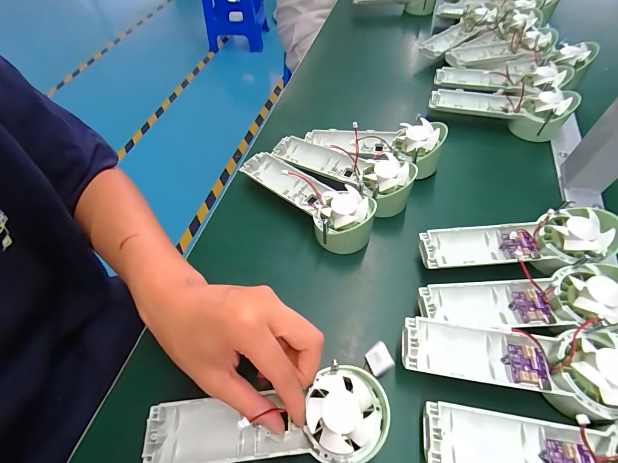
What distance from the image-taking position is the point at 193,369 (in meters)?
0.229

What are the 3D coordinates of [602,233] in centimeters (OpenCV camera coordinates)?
(27.1, 0.2, 29.3)

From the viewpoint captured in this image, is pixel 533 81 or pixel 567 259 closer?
pixel 567 259

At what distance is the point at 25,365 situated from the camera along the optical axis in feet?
0.932

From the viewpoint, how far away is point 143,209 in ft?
1.137

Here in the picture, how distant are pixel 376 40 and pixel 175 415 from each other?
79.6 centimetres

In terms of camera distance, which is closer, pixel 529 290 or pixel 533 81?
pixel 529 290

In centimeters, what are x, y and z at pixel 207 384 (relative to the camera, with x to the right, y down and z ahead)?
(-7.3, 11.0, 22.8)

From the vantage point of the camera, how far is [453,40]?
1.850 feet

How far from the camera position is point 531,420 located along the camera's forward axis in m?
0.229

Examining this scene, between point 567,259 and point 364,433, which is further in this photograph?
point 567,259

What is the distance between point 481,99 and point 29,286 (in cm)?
57.0

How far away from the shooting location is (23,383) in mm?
285

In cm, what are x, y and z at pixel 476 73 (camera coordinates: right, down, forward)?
(25.4, -24.0, 48.3)

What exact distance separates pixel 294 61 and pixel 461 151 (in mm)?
845

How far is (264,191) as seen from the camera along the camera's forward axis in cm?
38.2

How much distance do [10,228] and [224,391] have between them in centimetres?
21.4

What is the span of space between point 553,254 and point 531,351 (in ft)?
0.361

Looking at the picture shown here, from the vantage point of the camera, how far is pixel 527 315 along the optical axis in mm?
271

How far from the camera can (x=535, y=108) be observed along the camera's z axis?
42.2 cm

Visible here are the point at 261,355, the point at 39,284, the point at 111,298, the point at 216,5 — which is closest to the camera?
the point at 261,355

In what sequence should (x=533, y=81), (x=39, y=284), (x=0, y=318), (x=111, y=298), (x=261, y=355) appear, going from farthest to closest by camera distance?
1. (x=533, y=81)
2. (x=111, y=298)
3. (x=39, y=284)
4. (x=0, y=318)
5. (x=261, y=355)

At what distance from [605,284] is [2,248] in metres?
0.488
